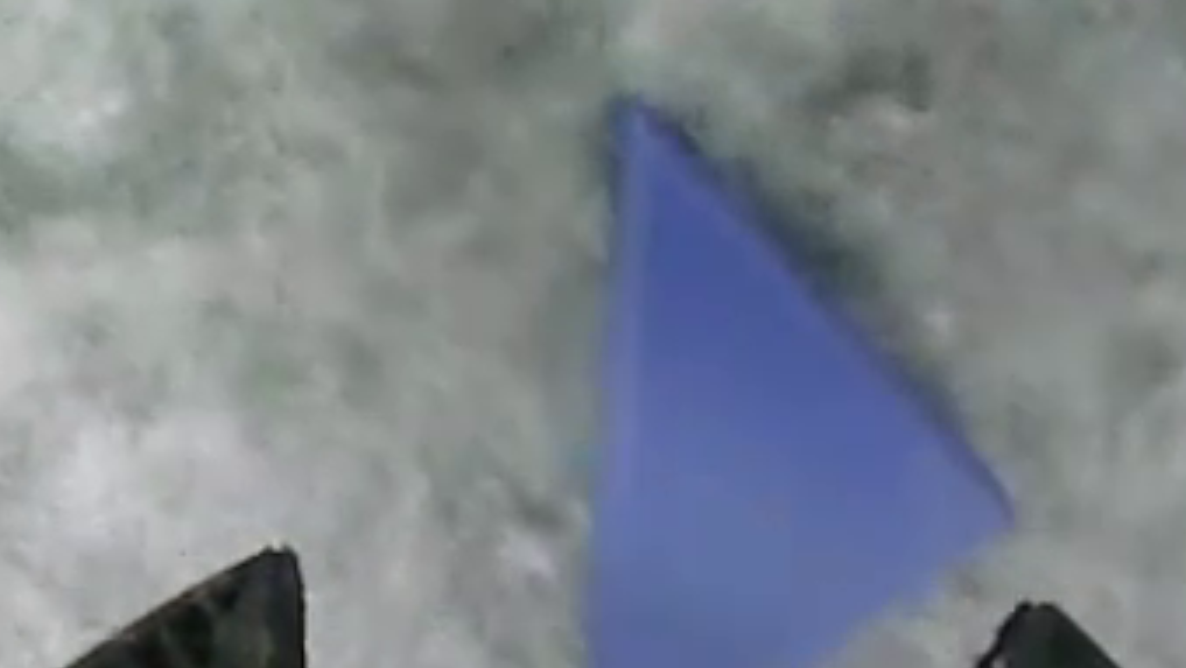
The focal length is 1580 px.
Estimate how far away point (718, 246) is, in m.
0.128
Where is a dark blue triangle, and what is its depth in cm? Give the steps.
Pixel: (750, 445)
Endpoints: (596, 451), (990, 475)
Span in pixels = √((990 - 596)² + (475 - 451)²) = 395 px
Actual span ≈ 3.4 cm
Distance = focal length · actual span / span in pixels = 1580 · 3.4 / 395 = 13.6 cm
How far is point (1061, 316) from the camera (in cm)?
13.3
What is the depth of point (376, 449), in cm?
14.3
